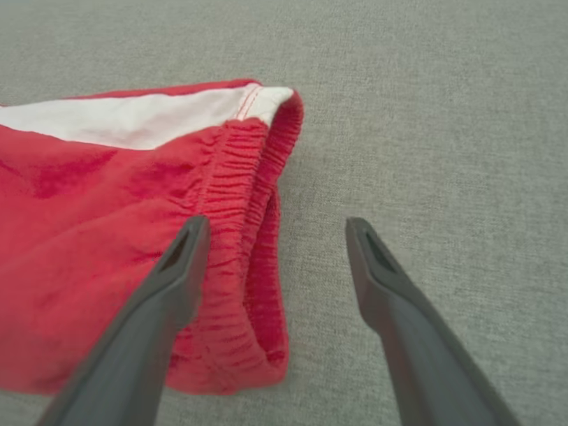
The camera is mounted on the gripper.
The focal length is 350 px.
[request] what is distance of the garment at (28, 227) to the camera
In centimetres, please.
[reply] 16.5 cm
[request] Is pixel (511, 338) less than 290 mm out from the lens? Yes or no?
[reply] yes
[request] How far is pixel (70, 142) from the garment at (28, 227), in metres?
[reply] 0.048 m
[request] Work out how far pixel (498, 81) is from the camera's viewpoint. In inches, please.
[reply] 7.9 in
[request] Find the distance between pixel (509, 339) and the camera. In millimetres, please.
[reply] 133 mm
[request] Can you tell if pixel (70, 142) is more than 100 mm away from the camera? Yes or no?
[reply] yes
